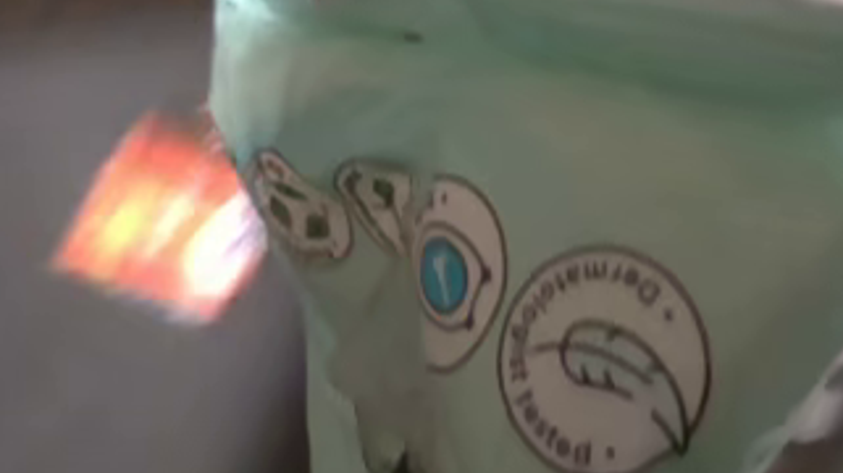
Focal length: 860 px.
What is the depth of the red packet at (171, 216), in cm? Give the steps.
Actual size ≈ 7.7 cm
Edges: (99, 178), (256, 262)
Size in pixels = √((256 - 99)² + (262 - 178)²) = 178 px
Distance = focal length × actual size / size in pixels = 860 × 7.7 / 178 = 37.2 cm
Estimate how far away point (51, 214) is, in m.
0.35
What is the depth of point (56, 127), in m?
0.36
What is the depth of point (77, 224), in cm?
36.0
